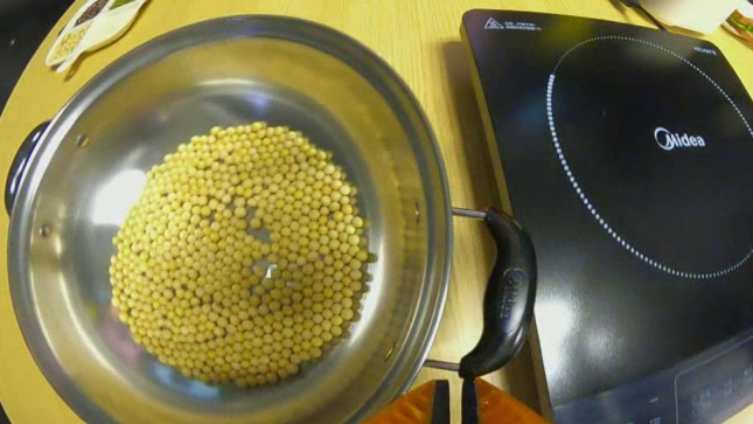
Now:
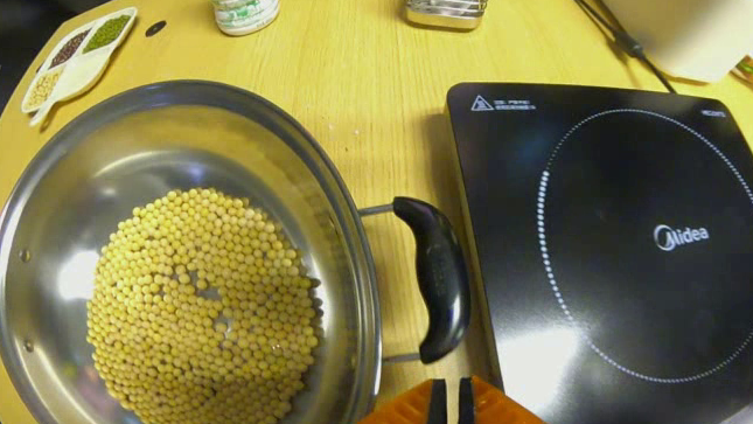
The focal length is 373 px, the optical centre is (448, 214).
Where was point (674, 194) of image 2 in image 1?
[671, 106]
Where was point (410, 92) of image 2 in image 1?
[427, 26]
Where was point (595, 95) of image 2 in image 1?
[595, 25]
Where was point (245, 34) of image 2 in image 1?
out of view
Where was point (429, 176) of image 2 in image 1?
[448, 91]
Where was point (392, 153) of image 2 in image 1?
[414, 71]
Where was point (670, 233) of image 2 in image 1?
[669, 135]
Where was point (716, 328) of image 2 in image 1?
[721, 229]
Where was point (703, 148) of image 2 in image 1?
[695, 76]
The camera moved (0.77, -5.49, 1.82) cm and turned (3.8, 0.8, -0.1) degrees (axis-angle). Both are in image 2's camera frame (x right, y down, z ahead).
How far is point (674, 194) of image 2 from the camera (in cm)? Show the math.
Same point in image 1: (671, 106)
Lens distortion: too large to triangulate
Depth ≈ 20.4 cm
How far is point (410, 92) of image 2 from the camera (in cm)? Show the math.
Same point in image 1: (427, 26)
Lens distortion: too large to triangulate
Depth ≈ 28.0 cm
